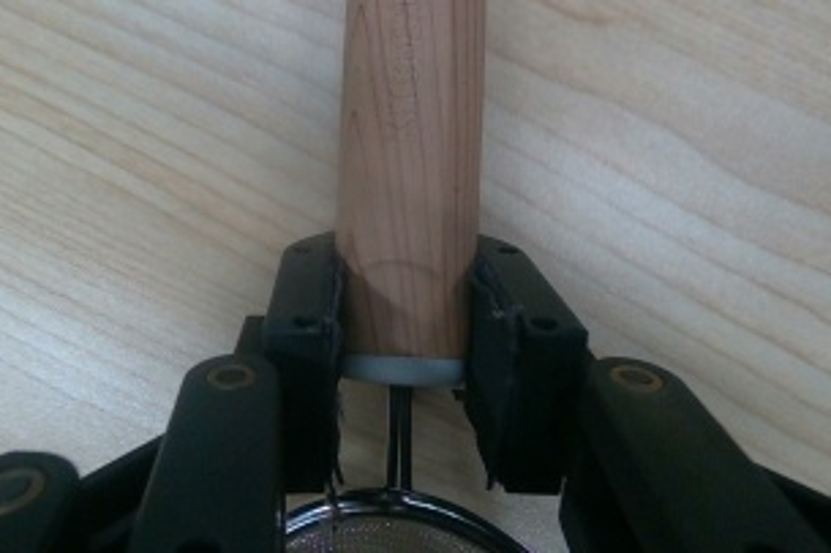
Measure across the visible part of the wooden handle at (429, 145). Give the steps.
Real size: about 2.2 cm
Endpoints: (339, 142), (480, 148)
Size in the image = sqrt((480 - 339)^2 + (148 - 142)^2) = 141 px
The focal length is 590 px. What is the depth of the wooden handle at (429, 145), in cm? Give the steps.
Distance = focal length * real size / size in the image = 590 * 2.2 / 141 = 9.2 cm
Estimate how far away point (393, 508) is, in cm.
8.9
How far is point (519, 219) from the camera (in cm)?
12.4
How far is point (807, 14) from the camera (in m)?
0.129
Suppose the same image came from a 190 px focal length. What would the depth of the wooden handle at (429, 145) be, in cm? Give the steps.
Distance = focal length * real size / size in the image = 190 * 2.2 / 141 = 3.0 cm
